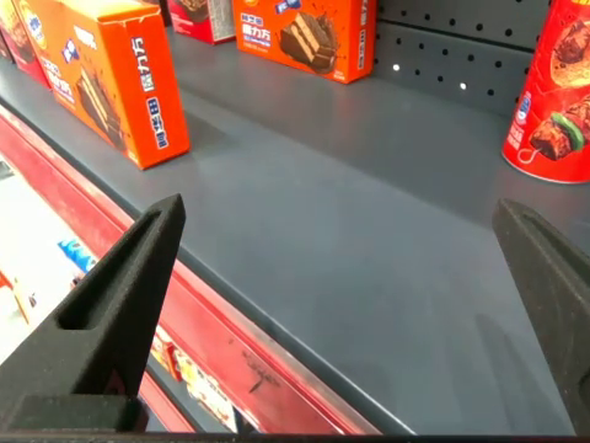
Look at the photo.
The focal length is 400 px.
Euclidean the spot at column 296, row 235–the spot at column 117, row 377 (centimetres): 17.0
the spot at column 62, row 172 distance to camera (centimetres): 30.1
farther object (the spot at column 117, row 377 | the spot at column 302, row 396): spot at column 302, row 396
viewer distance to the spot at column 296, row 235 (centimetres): 24.4
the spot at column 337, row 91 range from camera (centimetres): 39.3
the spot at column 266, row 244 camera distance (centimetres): 23.9
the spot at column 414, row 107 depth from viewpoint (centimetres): 36.6
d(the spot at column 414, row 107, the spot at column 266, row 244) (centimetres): 21.7
